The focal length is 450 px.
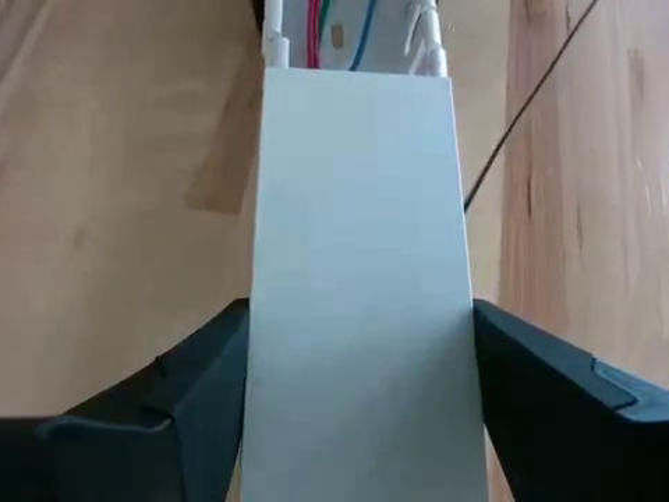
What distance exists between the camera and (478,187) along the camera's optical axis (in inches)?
6.35

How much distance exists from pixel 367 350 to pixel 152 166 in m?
0.106

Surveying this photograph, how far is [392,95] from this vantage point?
0.356ft

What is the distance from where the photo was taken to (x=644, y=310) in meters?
0.153

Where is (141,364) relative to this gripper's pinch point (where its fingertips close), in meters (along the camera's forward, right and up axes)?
(0.024, -0.068, -0.016)

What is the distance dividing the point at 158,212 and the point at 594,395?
0.131 meters

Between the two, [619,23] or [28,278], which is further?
[619,23]

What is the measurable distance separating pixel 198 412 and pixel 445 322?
0.050 metres

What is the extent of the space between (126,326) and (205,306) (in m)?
0.024

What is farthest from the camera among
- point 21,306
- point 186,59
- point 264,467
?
point 186,59

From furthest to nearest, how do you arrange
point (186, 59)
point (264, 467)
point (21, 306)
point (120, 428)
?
point (186, 59) > point (21, 306) > point (264, 467) > point (120, 428)

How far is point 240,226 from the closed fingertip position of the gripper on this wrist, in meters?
0.063

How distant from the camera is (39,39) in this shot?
162 millimetres

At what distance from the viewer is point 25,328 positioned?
13.3 centimetres

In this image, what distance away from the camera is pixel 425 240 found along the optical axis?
96mm

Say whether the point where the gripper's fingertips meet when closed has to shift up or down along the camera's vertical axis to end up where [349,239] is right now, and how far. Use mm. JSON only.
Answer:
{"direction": "up", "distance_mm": 20}

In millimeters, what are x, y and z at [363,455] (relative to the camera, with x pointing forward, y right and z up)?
(80, 5, -37)

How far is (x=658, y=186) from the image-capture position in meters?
0.169

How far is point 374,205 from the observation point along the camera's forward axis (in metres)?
0.097

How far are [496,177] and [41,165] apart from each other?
15.8cm

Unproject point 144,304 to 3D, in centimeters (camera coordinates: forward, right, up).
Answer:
(13.8, -5.9, -1.7)

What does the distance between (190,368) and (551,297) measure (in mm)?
126

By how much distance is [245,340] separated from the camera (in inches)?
3.45

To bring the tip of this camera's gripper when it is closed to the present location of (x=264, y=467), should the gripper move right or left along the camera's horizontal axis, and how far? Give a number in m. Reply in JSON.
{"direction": "left", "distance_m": 0.023}

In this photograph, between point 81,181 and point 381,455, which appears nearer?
point 381,455

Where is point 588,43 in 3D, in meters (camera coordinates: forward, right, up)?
(0.185, 0.106, 0.086)
